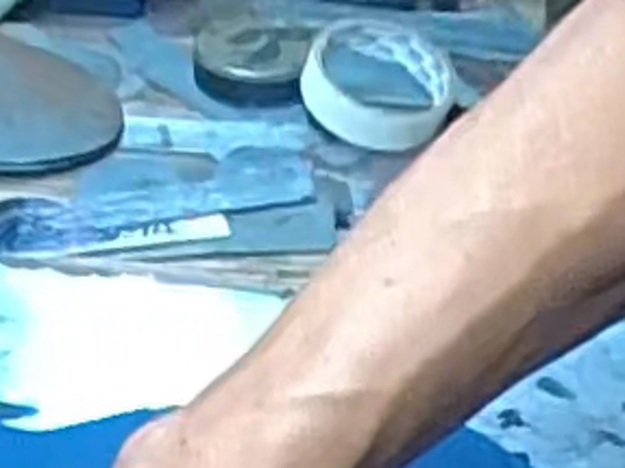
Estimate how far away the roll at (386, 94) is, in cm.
72.1
